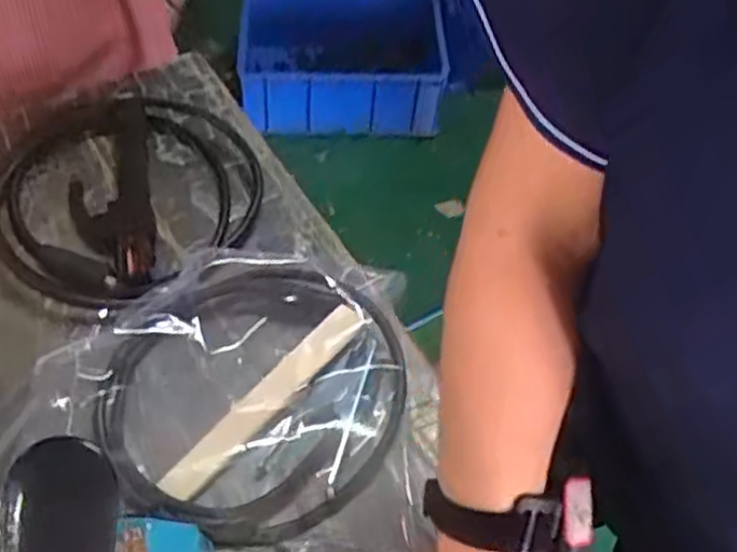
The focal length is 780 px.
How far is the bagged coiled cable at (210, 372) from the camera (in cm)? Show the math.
Endpoints: (95, 407), (406, 407)
True span: about 23.8 cm
Span in the image = 406 - 95 = 311 px
Depth = focal length * true span / span in the image = 780 * 23.8 / 311 = 59.7 cm
